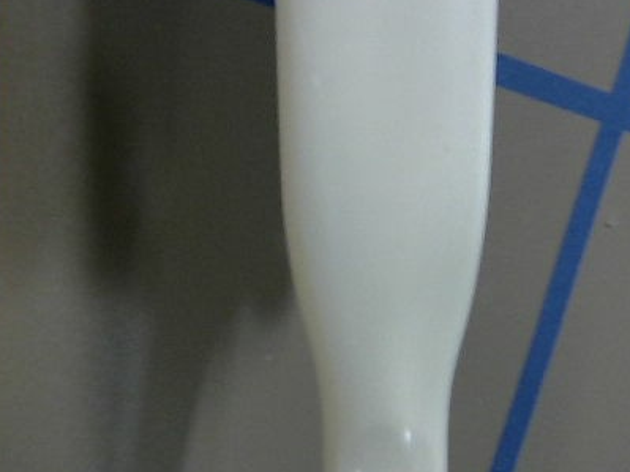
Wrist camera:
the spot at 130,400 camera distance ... 218mm.
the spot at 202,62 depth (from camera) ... 202mm.
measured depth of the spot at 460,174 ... 113mm.
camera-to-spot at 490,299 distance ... 250mm.
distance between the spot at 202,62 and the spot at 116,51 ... 23mm.
